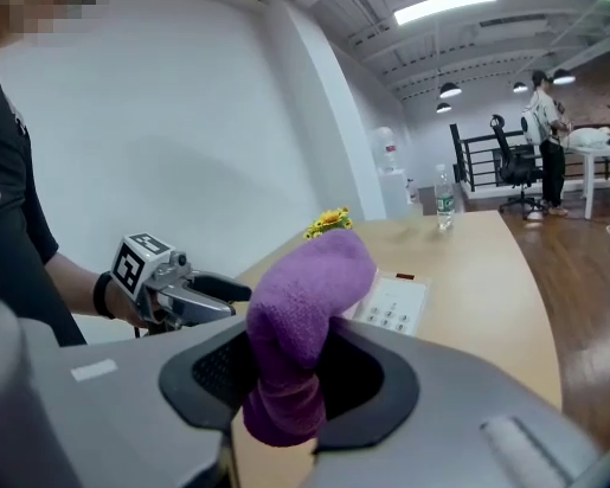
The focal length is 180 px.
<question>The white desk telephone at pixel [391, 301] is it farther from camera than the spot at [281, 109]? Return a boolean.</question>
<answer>false</answer>
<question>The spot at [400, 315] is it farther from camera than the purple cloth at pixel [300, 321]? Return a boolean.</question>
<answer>true</answer>
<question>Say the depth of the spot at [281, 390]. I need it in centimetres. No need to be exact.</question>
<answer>9 cm</answer>
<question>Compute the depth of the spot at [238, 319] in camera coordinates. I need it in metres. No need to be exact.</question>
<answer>0.09 m</answer>
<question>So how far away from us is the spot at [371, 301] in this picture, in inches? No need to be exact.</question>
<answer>14 in</answer>
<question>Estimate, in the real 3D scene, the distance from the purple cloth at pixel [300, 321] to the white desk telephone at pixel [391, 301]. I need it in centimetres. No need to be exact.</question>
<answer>32 cm</answer>
